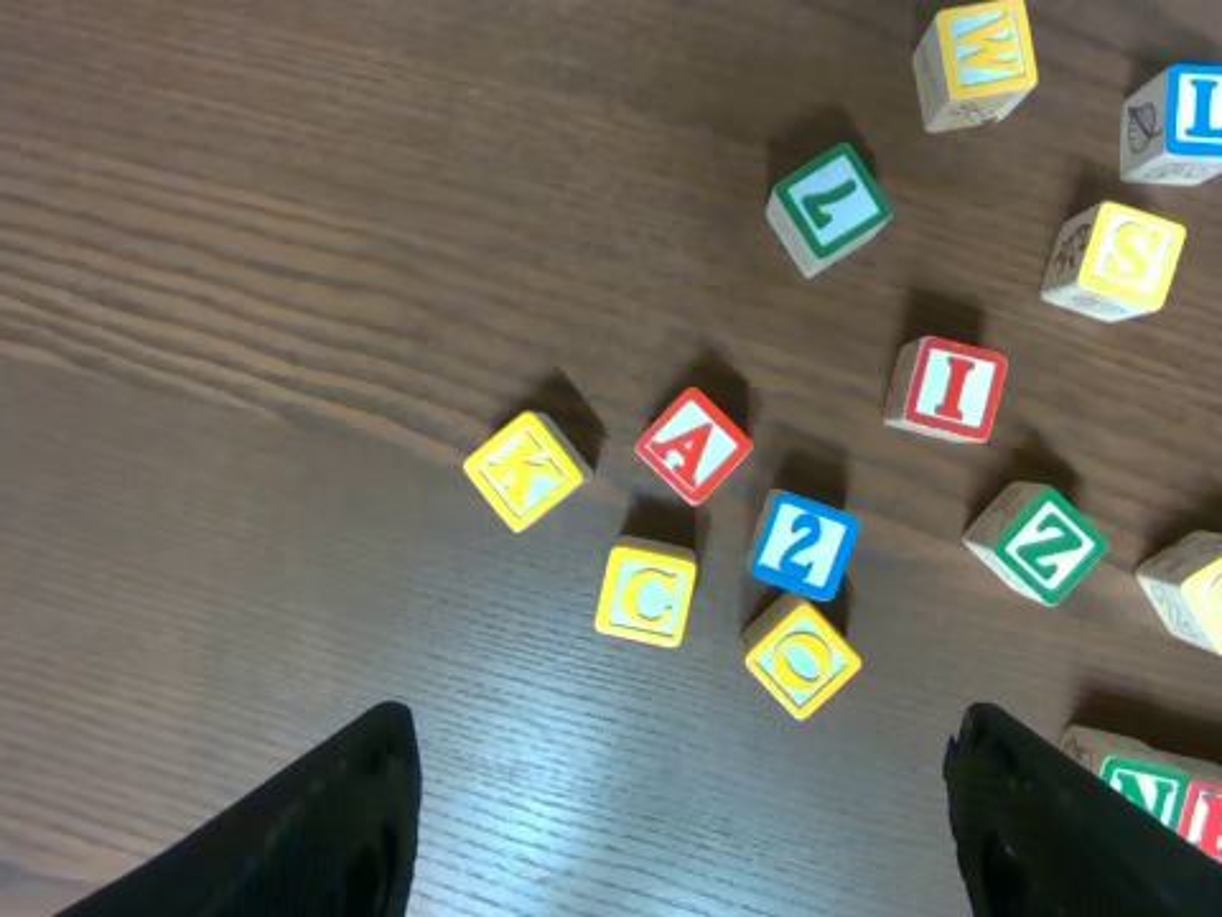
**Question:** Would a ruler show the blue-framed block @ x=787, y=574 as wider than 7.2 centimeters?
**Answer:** No.

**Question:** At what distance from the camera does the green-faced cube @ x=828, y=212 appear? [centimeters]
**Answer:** About 27.4 centimeters.

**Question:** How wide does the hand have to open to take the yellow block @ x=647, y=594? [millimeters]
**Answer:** About 29 millimeters.

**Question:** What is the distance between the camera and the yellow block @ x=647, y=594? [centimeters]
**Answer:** About 27.7 centimeters.

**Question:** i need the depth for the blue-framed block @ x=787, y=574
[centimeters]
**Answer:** About 27.6 centimeters.

